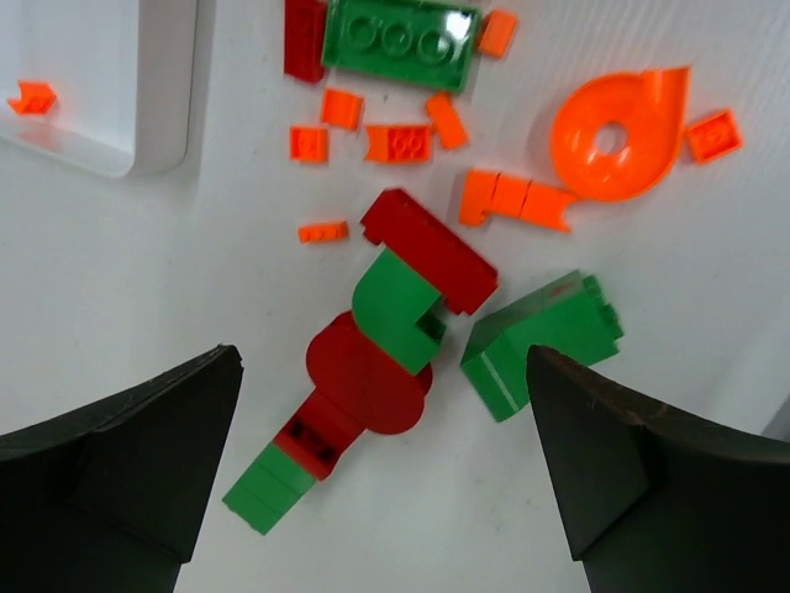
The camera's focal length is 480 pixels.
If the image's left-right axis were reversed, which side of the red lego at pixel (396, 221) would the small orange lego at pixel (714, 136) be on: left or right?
Left
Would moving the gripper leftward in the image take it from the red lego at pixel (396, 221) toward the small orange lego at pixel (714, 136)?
No
